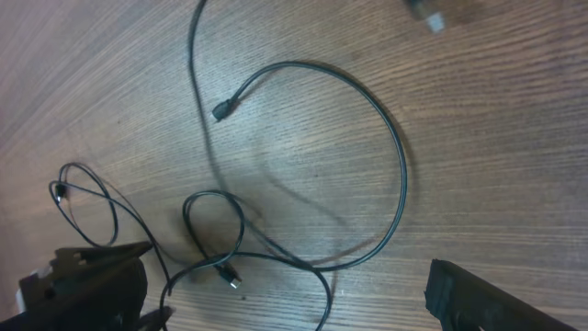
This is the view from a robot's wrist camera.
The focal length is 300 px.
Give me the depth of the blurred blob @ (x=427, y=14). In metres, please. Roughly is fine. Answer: 0.16 m
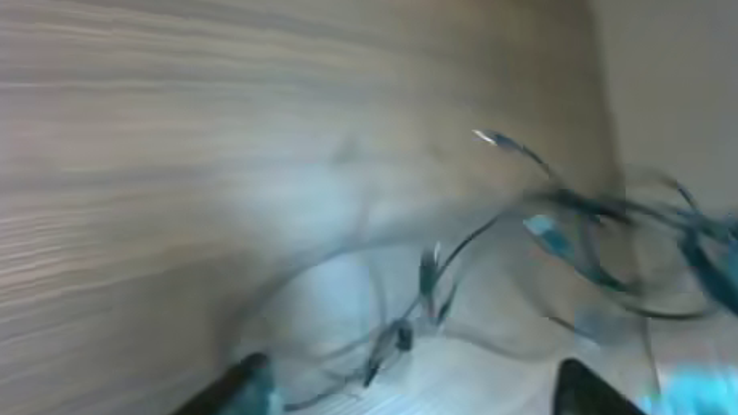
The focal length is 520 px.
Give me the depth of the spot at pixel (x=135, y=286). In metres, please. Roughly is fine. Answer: 0.30 m
